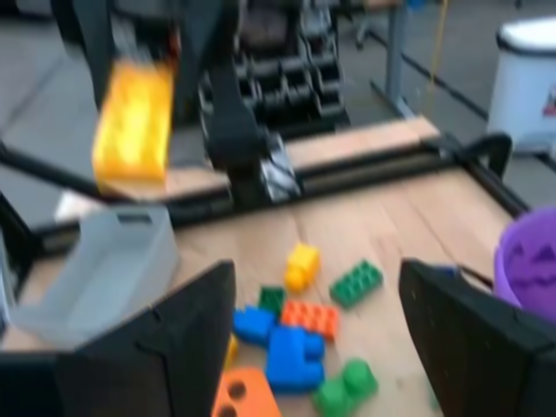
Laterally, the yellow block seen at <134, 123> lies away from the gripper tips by 7.7 cm to the left.
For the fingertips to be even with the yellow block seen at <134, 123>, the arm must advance 7.9 cm.
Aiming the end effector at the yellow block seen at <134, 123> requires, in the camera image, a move up.
